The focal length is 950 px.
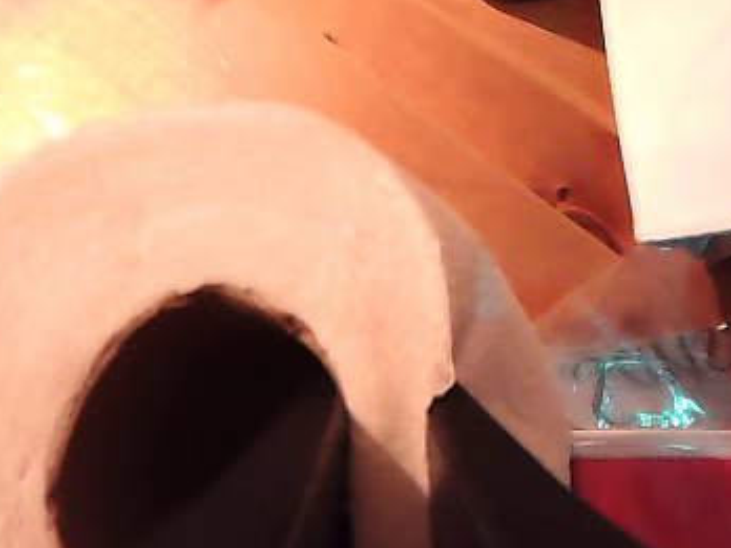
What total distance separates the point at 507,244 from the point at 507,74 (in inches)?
3.44

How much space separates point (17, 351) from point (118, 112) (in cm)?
40.9

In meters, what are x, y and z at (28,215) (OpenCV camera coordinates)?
(-0.042, -0.007, 0.118)

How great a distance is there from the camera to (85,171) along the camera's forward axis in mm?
118

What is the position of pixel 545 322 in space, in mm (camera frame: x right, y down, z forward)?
(84, 22, 447)

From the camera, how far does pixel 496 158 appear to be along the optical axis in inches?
18.30

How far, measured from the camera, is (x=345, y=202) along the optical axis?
0.380ft

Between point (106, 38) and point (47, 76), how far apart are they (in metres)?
0.038

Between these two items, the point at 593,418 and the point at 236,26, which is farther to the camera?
the point at 236,26

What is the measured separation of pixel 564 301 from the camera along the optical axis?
44.7 centimetres

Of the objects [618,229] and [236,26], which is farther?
[236,26]

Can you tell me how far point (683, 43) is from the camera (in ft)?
1.283

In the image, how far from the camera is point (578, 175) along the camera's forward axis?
456mm

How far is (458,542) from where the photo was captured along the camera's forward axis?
0.104 metres

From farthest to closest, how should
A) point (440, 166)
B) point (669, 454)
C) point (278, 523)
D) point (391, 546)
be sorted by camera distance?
point (440, 166), point (669, 454), point (391, 546), point (278, 523)

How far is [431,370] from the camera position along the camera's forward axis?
11.3 centimetres

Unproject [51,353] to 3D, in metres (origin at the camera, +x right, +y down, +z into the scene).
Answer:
(-0.038, 0.010, 0.118)

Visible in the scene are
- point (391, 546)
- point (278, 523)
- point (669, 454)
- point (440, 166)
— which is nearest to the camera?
point (278, 523)

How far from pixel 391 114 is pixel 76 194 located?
0.370 metres

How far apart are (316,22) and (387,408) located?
0.410m

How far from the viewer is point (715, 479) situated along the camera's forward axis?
0.421 metres

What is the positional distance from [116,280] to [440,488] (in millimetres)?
46

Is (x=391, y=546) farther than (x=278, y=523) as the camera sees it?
Yes
